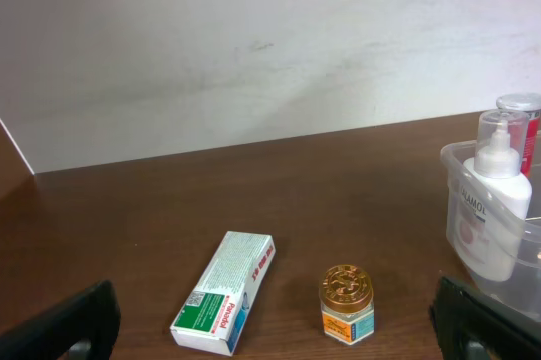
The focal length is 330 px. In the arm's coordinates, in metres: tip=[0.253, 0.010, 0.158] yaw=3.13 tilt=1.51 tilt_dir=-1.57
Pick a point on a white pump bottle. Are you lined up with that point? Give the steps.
White pump bottle: at (488, 244)
Spot straight below the gripper: below the picture
Offset right in the picture ~ 0.148 m
Offset up in the picture ~ 0.128 m
Picture right, in the arm's axes = (cos(yaw), sin(yaw)) = (cos(3.13), sin(3.13)) = (-1.000, 0.012)
Picture up, in the arm's axes = (-sin(yaw), cos(yaw)) = (-0.012, -1.000)
Move = offset right * picture right + offset up * picture up = 0.148 * (-1.000, 0.012) + 0.128 * (-0.012, -1.000) = (-0.150, -0.126) m
Target = tip + move = (0.253, 0.010) + (-0.150, -0.126) = (0.103, -0.116) m
Length of the move = sqrt((-0.150)**2 + (-0.126)**2) = 0.196 m
Lined up (within 0.02 m)? 0.196 >= 0.02, so no
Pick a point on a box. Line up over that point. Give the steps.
Box: at (207, 326)
Spot straight below the gripper: below the picture
Offset right in the picture ~ -0.076 m
Offset up in the picture ~ 0.096 m
Picture right, in the arm's axes = (cos(yaw), sin(yaw)) = (cos(3.13), sin(3.13)) = (-1.000, 0.012)
Picture up, in the arm's axes = (-sin(yaw), cos(yaw)) = (-0.012, -1.000)
Move = offset right * picture right + offset up * picture up = -0.076 * (-1.000, 0.012) + 0.096 * (-0.012, -1.000) = (0.075, -0.097) m
Target = tip + move = (0.253, 0.010) + (0.075, -0.097) = (0.328, -0.087) m
Length of the move = sqrt(0.075**2 + (-0.097)**2) = 0.123 m
Lined up already (within 0.02 m)? 0.123 >= 0.02, so no
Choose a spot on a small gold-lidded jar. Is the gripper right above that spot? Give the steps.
Small gold-lidded jar: at (345, 284)
Spot straight below the gripper: below the picture
Offset right in the picture ~ 0.032 m
Offset up in the picture ~ 0.105 m
Picture right, in the arm's axes = (cos(yaw), sin(yaw)) = (cos(3.13), sin(3.13)) = (-1.000, 0.012)
Picture up, in the arm's axes = (-sin(yaw), cos(yaw)) = (-0.012, -1.000)
Move = offset right * picture right + offset up * picture up = 0.032 * (-1.000, 0.012) + 0.105 * (-0.012, -1.000) = (-0.033, -0.105) m
Target = tip + move = (0.253, 0.010) + (-0.033, -0.105) = (0.220, -0.095) m
Length of the move = sqrt((-0.033)**2 + (-0.105)**2) = 0.110 m
Lined up (within 0.02 m)? 0.110 >= 0.02, so no
